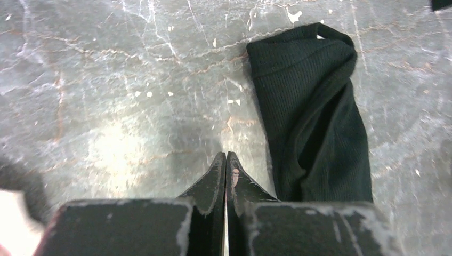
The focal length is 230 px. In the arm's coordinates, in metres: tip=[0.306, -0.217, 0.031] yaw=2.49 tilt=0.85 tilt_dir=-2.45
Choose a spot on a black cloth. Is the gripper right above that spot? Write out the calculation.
Black cloth: pixel (301, 64)
Spot straight below the gripper: (220, 153)
Offset right in the picture ≈ 0.050 m
Offset up in the picture ≈ 0.061 m
Picture right, in the arm's axes = (cos(yaw), sin(yaw)) = (cos(2.49), sin(2.49)) = (-0.795, 0.606)
Picture up, in the arm's axes = (-sin(yaw), cos(yaw)) = (-0.606, -0.795)
Move = offset right · picture right + offset up · picture up = 0.050 · (-0.795, 0.606) + 0.061 · (-0.606, -0.795) = (-0.077, -0.018) m
New position = tip + move = (0.306, -0.217) + (-0.077, -0.018) = (0.229, -0.235) m
Length of the move = √((-0.077)² + (-0.018)²) = 0.079 m
Lined up (within 0.02 m)? 0.079 ≥ 0.02, so no
